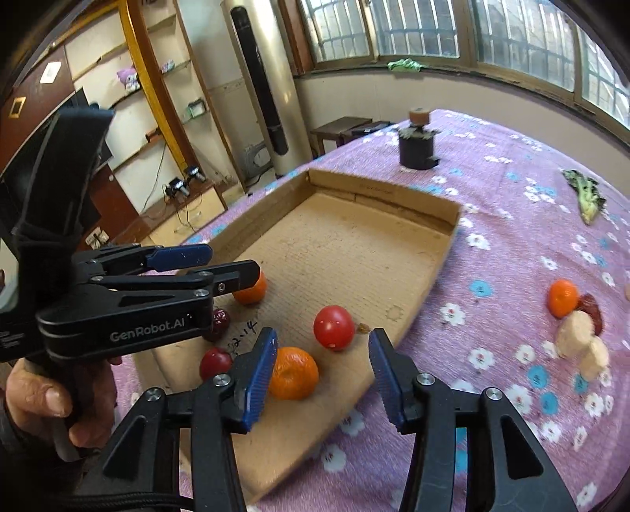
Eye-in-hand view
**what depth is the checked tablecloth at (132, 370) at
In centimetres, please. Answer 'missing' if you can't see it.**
missing

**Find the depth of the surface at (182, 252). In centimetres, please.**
17.1 cm.

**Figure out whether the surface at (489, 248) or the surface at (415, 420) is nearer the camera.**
The surface at (415, 420).

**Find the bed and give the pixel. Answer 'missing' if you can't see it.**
missing

